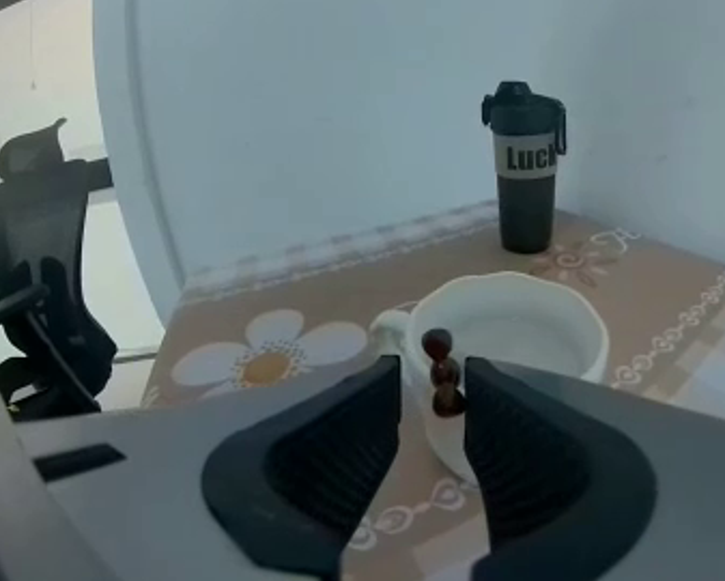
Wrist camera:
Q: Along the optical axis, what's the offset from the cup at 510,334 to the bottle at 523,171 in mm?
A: 136
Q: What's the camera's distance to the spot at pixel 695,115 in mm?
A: 226
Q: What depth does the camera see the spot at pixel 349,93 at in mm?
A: 861
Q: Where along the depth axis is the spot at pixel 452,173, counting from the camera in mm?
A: 950
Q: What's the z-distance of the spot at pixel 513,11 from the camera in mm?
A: 453
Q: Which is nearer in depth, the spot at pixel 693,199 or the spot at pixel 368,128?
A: spot at pixel 693,199
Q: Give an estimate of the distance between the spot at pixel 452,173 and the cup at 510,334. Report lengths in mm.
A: 890
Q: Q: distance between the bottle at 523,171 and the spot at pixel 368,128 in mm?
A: 732
